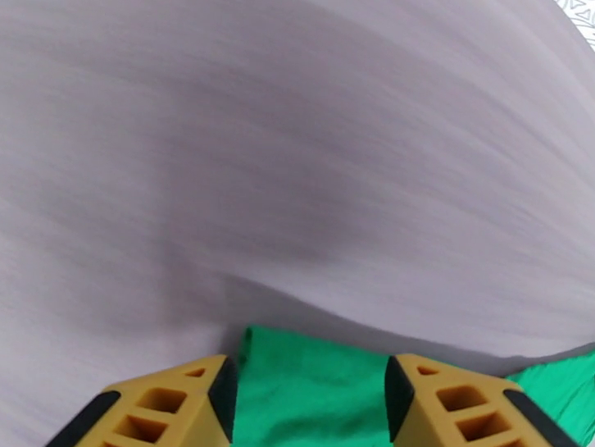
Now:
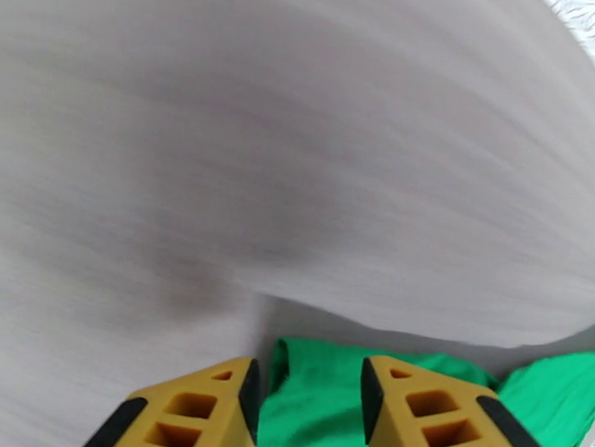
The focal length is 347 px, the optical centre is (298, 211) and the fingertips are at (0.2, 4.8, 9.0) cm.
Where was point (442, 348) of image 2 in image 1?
[428, 350]
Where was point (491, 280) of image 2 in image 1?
[485, 281]
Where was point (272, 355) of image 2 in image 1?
[240, 347]
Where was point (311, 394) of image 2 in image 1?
[275, 388]
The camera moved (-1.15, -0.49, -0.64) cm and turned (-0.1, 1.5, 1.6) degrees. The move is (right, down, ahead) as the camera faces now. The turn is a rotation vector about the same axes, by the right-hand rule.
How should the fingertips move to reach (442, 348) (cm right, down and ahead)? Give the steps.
Same point in image 1: (428, 350)
Lens distortion: too large to triangulate
Depth by eye ≈ 14.2 cm
Right of the camera ≈ 6.8 cm
Down from the camera ≈ 6.4 cm
Offset = (right, down, depth) - fingertips = (6.8, 6.4, 14.2) - (0.2, 4.8, 9.0) = (6.6, 1.6, 5.2) cm
Between the fingers? no
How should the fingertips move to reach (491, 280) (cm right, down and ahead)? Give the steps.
Same point in image 1: (485, 281)
Lens distortion: too large to triangulate
Depth by eye ≈ 14.9 cm
Right of the camera ≈ 9.6 cm
Down from the camera ≈ 3.5 cm
Offset = (right, down, depth) - fingertips = (9.6, 3.5, 14.9) - (0.2, 4.8, 9.0) = (9.4, -1.3, 5.9) cm
Between the fingers? no
